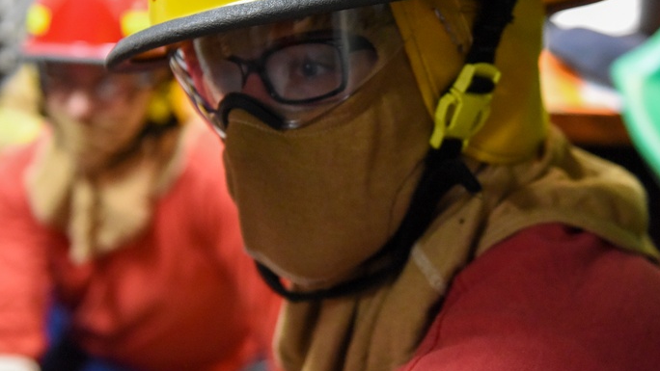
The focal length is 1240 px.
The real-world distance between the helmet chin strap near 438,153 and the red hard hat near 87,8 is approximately 2 ft.
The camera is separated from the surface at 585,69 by 4 ft.
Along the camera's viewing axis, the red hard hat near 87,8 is 4 ft out.
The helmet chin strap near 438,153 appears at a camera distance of 3 ft.
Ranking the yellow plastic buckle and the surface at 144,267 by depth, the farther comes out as the surface at 144,267.
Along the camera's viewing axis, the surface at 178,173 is 4 ft out.
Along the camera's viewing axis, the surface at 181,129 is 4 ft out.
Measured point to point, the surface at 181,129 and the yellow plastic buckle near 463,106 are 2 ft apart.
